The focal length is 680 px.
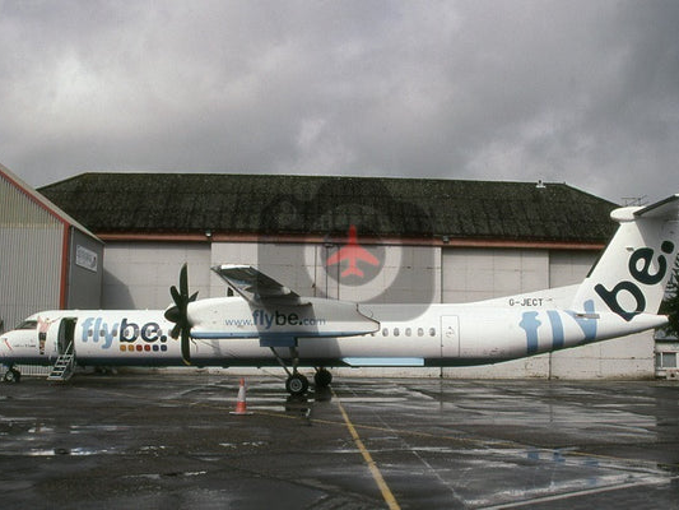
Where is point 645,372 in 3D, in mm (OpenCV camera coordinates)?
(17451, 6726, 38571)

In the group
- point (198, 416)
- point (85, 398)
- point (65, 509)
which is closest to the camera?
point (65, 509)

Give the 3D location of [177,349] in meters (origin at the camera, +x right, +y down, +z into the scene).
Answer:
(-5.80, 3.41, 24.42)

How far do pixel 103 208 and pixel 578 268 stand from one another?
91.5 feet

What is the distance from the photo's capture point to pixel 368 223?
127 feet

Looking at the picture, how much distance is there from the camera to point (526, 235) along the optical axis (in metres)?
38.7

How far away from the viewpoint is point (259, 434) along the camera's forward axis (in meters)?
13.1

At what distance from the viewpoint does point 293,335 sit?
74.1ft

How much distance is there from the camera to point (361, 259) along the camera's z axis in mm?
37865

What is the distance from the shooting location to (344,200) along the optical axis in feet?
134

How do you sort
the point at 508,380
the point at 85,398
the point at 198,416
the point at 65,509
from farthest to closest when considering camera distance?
the point at 508,380
the point at 85,398
the point at 198,416
the point at 65,509

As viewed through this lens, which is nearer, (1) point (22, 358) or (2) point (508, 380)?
(1) point (22, 358)

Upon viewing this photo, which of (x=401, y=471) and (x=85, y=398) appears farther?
(x=85, y=398)

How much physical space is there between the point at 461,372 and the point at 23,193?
2544cm

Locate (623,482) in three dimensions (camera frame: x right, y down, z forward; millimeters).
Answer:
(3629, 2905, 8635)

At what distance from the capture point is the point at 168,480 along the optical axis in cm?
869

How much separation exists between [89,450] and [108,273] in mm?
29102

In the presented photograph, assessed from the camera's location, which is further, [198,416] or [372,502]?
[198,416]

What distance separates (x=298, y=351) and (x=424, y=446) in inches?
480

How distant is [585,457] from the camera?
10.6 meters

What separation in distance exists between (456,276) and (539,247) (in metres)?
5.00

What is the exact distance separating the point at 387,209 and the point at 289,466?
31.3 metres

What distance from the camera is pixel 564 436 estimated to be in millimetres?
12995
